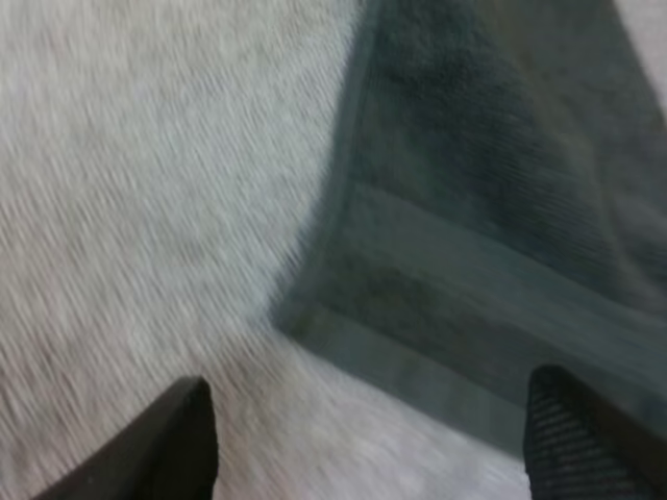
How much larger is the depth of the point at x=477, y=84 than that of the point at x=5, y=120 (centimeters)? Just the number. 5.8
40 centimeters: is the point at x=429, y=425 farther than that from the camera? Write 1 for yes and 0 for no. 0
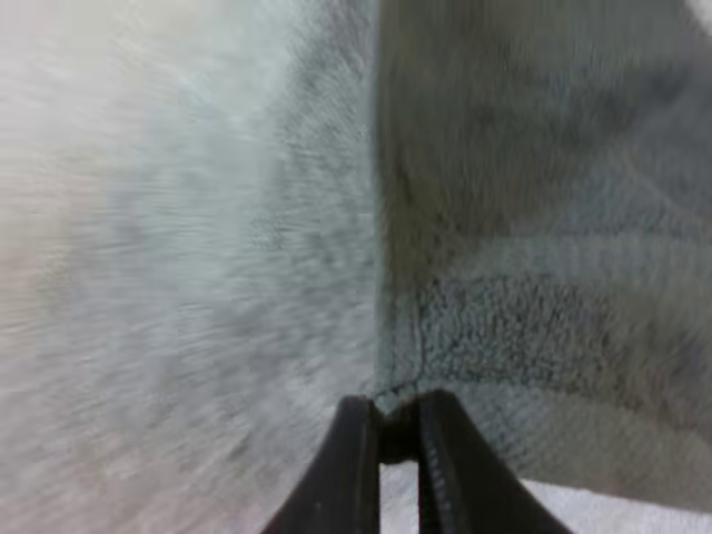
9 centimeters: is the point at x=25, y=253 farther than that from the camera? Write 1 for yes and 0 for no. 1
